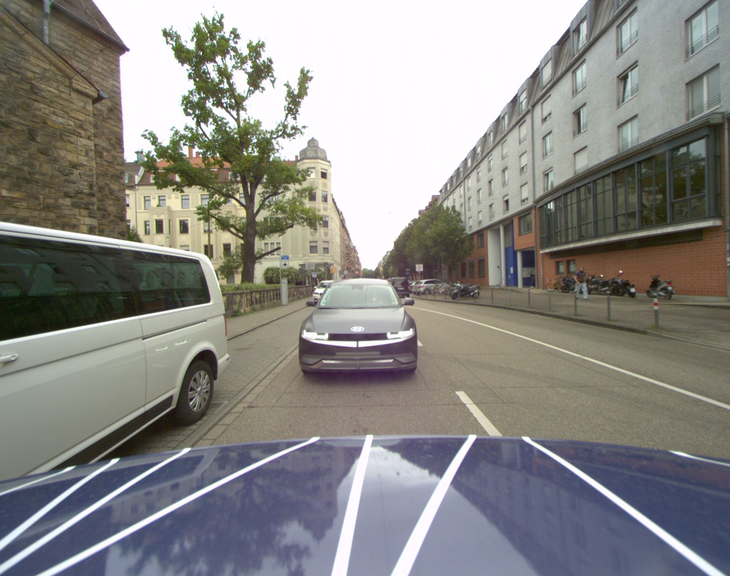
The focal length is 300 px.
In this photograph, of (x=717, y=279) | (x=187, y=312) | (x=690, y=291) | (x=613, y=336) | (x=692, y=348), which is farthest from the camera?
(x=690, y=291)

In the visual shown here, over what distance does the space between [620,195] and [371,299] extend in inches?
824

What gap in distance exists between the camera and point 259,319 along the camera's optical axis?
43.4 ft

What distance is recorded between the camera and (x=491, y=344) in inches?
308

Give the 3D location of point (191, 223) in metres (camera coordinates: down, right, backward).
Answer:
(-9.18, -24.45, -43.41)

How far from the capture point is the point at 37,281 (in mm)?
1992

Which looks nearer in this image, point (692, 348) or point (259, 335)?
point (692, 348)

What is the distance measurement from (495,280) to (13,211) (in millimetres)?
37247

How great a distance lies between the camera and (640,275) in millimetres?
15599

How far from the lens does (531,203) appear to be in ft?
85.3

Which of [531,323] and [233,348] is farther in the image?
[531,323]

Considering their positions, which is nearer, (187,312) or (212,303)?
(187,312)

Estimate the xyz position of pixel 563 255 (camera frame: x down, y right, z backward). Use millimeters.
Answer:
(-2396, 14535, -21856)

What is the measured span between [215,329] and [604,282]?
20707 millimetres

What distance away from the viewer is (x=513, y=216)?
2881cm

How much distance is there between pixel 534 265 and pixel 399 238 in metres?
36.3

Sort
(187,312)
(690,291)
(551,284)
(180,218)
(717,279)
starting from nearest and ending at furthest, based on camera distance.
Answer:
(187,312) → (717,279) → (690,291) → (551,284) → (180,218)

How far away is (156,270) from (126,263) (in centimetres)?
37

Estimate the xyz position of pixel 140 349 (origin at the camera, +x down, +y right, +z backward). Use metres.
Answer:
(0.52, -1.90, -2.63)

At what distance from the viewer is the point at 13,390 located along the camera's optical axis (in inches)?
67.0

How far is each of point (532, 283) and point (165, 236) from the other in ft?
152

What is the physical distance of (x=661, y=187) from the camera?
56.3 ft

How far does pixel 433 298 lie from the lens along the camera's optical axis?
23.6 meters
